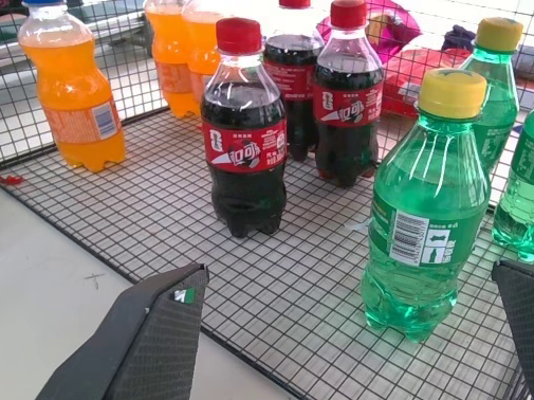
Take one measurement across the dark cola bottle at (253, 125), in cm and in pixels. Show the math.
Physical size ~ 6.0 cm
Edge pixels: (203, 131), (286, 122)
Apparent size = sqrt((286 - 203)**2 + (131 - 122)**2) = 83 px
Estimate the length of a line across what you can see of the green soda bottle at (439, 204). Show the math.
Physical size ~ 6.0 cm
Edge pixels: (374, 183), (482, 219)
Apparent size = sqrt((482 - 374)**2 + (219 - 183)**2) = 114 px
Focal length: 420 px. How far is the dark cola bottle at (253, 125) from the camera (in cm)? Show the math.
Distance = focal length * physical size / apparent size = 420 * 6.0 / 83 = 30.4 cm
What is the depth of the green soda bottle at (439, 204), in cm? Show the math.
Distance = focal length * physical size / apparent size = 420 * 6.0 / 114 = 22.1 cm
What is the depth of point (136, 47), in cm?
67.1
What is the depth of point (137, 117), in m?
0.51
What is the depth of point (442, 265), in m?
0.23
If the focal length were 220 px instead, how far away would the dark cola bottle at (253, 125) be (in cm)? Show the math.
Distance = focal length * physical size / apparent size = 220 * 6.0 / 83 = 15.9 cm
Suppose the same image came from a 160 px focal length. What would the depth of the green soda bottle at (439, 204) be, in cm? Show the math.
Distance = focal length * physical size / apparent size = 160 * 6.0 / 114 = 8.4 cm
